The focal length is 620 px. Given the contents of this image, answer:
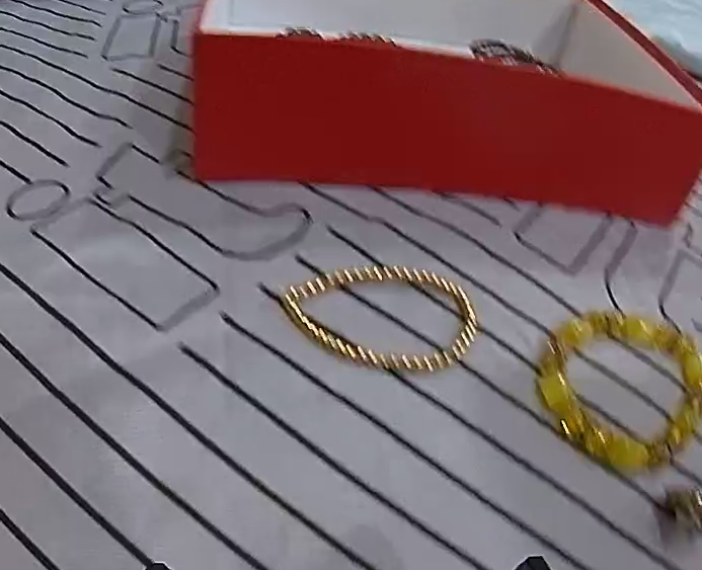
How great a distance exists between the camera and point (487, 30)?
385mm

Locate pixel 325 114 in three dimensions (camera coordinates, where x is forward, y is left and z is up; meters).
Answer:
(0.229, 0.009, 0.064)

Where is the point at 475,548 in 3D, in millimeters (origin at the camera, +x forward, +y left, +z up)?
(154, -34, -69)

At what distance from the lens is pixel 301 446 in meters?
0.169

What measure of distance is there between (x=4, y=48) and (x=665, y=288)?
39.4cm

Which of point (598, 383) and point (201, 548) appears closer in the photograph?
point (201, 548)

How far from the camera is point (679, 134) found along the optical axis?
240mm

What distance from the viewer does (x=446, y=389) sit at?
190 millimetres

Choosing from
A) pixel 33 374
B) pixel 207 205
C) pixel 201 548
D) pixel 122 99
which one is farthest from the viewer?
pixel 122 99

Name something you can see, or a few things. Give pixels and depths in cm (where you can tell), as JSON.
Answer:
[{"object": "thin gold chain bracelet", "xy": [381, 318]}, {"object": "red box", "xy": [422, 143], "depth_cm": 24.1}, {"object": "yellow bead bracelet", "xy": [623, 391]}]

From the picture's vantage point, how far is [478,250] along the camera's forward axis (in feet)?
0.780

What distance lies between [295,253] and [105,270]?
0.067 meters

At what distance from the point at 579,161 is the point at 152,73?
22.1 cm

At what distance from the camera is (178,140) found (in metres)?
0.269

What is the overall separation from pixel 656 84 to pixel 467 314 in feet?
0.626

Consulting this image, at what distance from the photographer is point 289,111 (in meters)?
0.227

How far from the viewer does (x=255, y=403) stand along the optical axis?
0.176 metres

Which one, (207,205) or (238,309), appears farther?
(207,205)
